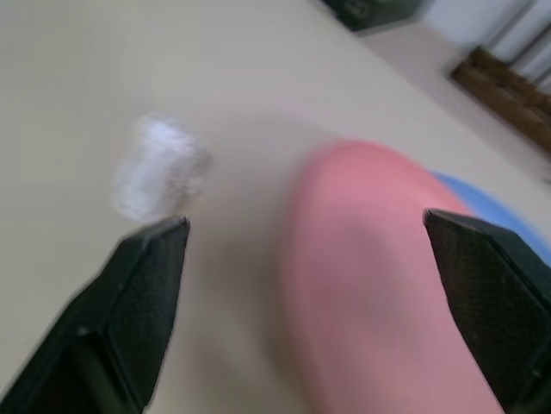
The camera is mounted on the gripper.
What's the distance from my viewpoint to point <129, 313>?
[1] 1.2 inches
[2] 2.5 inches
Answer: 2
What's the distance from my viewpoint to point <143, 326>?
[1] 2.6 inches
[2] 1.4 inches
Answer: 1
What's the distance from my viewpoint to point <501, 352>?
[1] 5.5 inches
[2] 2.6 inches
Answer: 2
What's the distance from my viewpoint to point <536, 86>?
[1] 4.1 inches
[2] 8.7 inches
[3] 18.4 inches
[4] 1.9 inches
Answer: 3
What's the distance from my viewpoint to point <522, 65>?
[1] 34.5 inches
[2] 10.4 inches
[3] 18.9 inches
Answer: 3
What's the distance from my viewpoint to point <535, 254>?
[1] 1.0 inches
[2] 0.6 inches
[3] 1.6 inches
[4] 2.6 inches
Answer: 4
